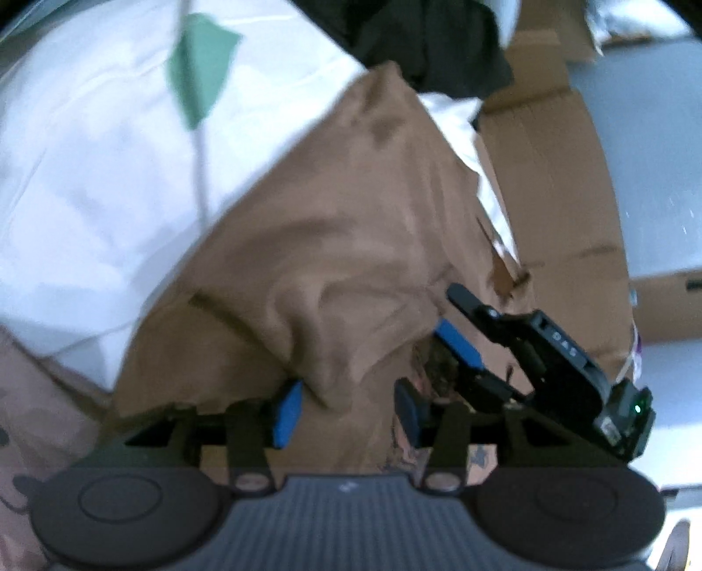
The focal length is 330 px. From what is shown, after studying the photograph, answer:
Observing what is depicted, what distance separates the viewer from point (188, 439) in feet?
0.245

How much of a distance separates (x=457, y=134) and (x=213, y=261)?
326mm

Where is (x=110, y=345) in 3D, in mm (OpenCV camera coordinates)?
(-93, 16, 108)

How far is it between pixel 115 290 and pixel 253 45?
170 mm

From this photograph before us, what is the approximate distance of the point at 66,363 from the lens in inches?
3.70

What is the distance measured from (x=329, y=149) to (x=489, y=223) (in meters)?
0.290

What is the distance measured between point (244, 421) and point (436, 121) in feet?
1.094

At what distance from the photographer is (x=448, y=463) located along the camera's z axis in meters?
0.064

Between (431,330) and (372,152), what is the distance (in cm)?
14.8

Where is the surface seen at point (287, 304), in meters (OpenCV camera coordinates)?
(-0.024, 0.000, 0.151)

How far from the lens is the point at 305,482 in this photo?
5.9 centimetres

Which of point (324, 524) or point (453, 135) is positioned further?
point (453, 135)

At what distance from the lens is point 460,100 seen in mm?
289

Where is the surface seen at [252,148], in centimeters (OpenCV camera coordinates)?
(-4.5, -8.3, 15.5)

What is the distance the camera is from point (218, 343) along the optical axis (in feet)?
0.449

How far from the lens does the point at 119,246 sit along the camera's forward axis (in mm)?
115

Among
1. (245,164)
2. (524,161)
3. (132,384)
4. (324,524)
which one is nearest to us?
(324,524)

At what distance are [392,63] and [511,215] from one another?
44.7cm

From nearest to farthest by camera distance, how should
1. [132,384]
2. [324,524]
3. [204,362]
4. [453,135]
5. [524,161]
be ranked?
[324,524]
[132,384]
[204,362]
[453,135]
[524,161]

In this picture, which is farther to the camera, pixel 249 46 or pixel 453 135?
pixel 453 135

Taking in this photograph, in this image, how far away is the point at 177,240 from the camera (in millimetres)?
132

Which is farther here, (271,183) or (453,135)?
(453,135)

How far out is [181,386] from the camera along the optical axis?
12.2 centimetres
